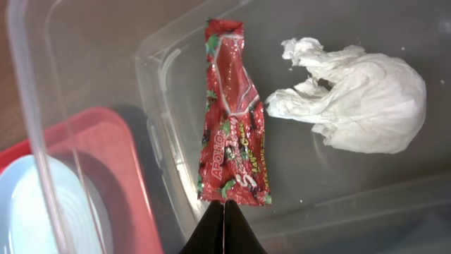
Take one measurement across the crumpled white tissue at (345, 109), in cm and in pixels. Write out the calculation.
Physical size ≈ 6.7 cm
Edge pixels: (335, 147), (362, 48)
Apparent size = √((362 - 335)² + (147 - 48)²) = 103 px
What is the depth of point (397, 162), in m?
0.146
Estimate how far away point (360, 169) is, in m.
0.153
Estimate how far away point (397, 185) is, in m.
0.145
